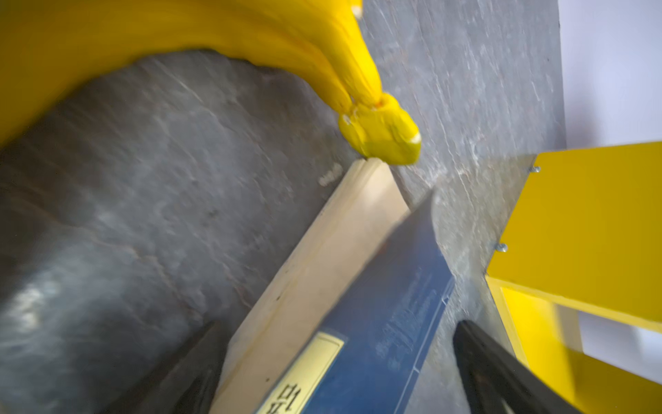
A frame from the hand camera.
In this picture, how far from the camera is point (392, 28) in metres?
0.148 m

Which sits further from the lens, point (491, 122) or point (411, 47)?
Point (491, 122)

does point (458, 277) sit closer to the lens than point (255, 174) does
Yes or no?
No

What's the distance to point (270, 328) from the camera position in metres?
0.095 m

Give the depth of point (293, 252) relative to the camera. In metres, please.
0.114 m

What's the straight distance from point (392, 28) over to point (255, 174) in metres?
0.125 m

